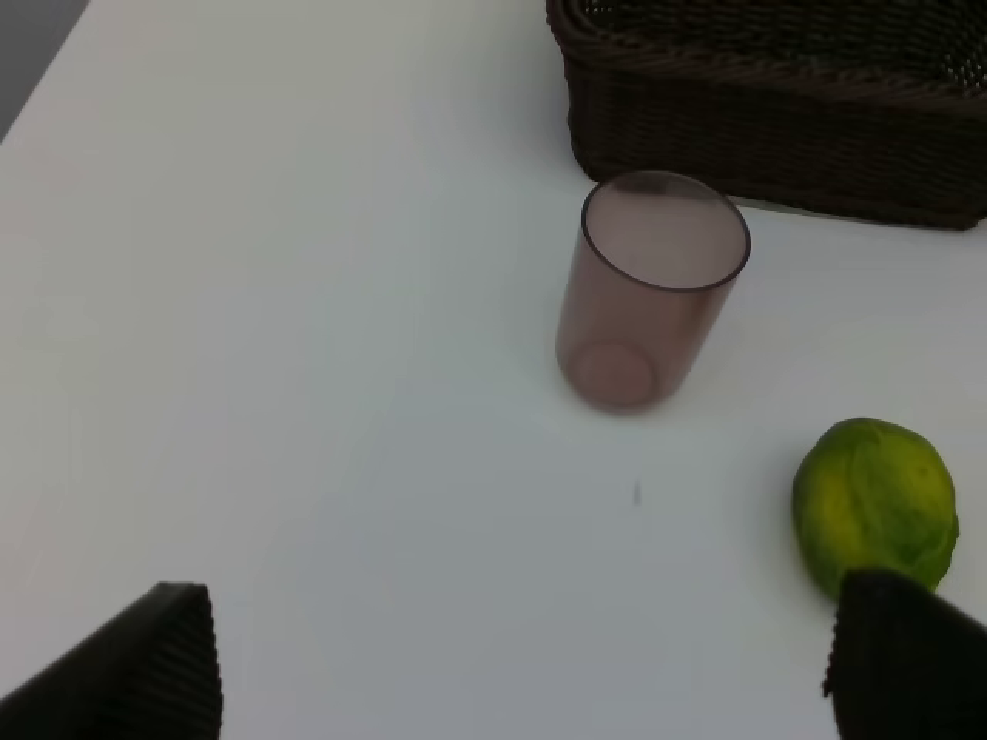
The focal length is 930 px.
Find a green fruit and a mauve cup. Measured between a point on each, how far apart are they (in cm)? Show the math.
Green fruit: at (872, 489), depth ≈ 36.3 cm
Mauve cup: at (663, 247), depth ≈ 40.5 cm
Gap in the image plane ≈ 12.3 cm
Depth gap = 40.5 - 36.3 = 4.2 cm
Distance = √(gap in the image plane² + depth gap²) = √(12.3² + 4.2²) = 13.0 cm
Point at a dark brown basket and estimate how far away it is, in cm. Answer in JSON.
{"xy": [830, 107], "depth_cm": 45.9}
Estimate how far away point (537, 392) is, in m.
0.439
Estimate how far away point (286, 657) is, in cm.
35.3
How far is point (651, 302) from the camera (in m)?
0.360
